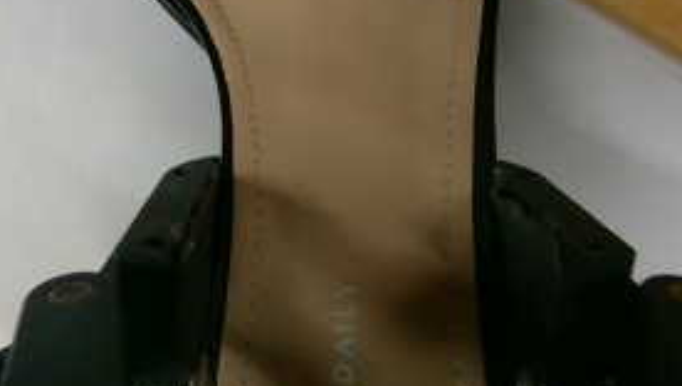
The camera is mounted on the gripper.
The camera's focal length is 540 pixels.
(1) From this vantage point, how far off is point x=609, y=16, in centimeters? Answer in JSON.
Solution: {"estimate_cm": 14.7}
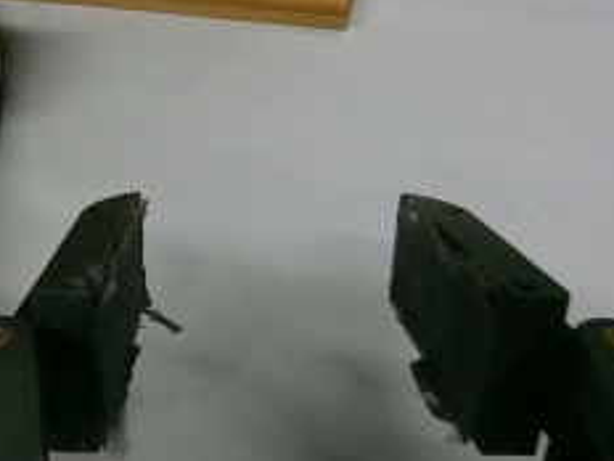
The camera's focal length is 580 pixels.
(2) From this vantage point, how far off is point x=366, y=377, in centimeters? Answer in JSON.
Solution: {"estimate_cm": 12.6}
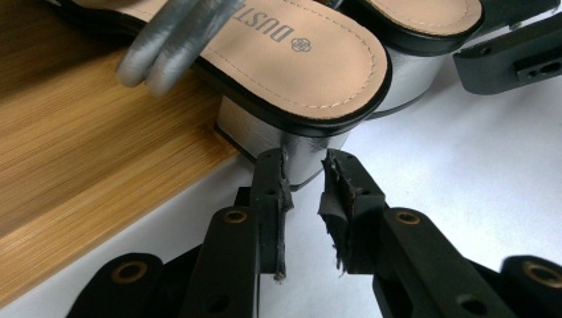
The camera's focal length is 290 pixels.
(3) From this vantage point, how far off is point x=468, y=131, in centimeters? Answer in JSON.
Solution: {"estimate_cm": 17.4}
